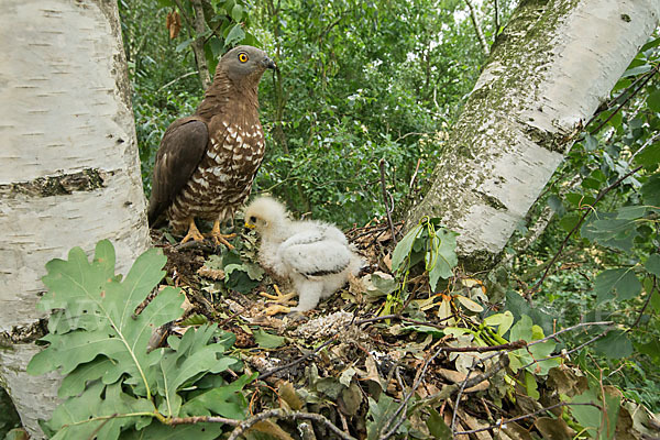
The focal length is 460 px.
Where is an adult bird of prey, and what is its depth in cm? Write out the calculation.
Pixel: (212, 150)
Edges: (184, 242), (254, 48)
Span in the image = sqrt((254 - 184)**2 + (242 - 48)**2) = 206 px
Physical span ~ 36.0 cm
Distance from the camera = focal length * physical span / span in the image = 460 * 36.0 / 206 = 80.4 cm
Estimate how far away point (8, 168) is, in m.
0.357
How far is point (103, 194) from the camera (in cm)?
38.7
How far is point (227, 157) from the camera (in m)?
0.790
